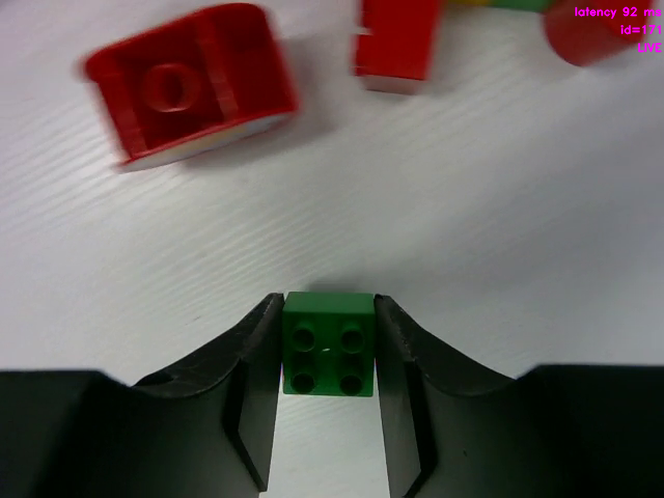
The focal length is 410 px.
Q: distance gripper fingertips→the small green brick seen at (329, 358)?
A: 2.0cm.
